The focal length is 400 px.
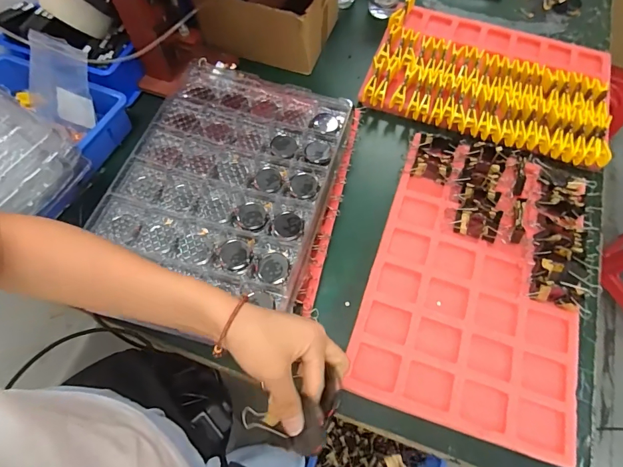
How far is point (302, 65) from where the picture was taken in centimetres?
87.5

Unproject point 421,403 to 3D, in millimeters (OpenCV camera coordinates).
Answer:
(155, 239, 548)

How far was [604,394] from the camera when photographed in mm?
1282

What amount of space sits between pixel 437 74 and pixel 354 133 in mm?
236

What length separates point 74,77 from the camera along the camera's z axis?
30.29 inches

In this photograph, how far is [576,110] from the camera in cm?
75.2

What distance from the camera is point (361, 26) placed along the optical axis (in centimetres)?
100.5

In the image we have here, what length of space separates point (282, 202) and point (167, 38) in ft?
1.366

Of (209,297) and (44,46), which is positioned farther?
(44,46)

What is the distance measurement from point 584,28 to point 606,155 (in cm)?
47.8

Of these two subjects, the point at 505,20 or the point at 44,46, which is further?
the point at 505,20

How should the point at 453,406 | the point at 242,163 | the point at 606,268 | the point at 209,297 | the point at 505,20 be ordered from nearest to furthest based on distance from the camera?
the point at 209,297 → the point at 453,406 → the point at 242,163 → the point at 505,20 → the point at 606,268

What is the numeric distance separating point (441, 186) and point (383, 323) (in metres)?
0.286

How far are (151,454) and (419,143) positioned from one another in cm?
63.6

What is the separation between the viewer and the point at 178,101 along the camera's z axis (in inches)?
27.08

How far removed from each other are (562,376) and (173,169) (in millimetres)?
667

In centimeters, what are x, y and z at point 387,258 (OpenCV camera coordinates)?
(12.9, 4.1, 65.7)

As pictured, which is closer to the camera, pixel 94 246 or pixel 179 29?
pixel 94 246

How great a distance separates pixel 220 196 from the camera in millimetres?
621

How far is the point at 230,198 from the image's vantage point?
61.8 cm

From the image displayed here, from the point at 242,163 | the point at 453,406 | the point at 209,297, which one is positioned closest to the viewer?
the point at 209,297

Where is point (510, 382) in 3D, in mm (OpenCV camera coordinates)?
(291, 218, 563)

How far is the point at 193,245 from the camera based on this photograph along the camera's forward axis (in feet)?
1.907
